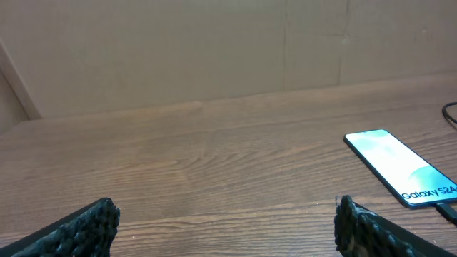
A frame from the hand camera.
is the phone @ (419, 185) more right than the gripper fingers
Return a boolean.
true

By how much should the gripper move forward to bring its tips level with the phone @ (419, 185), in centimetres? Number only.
15.9

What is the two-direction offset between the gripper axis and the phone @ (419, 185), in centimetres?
right: 24.1, then down: 12.0

